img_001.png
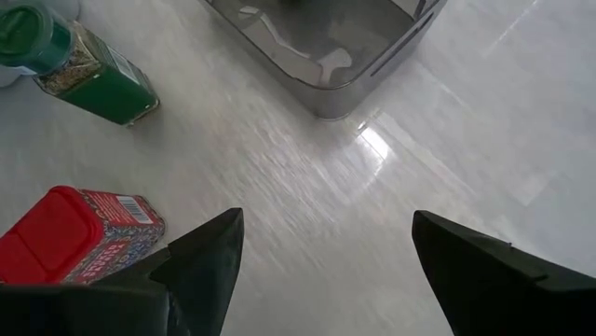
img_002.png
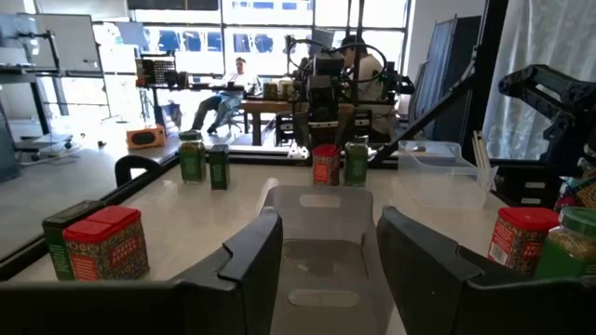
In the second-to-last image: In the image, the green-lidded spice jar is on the left.
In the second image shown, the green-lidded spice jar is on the right.
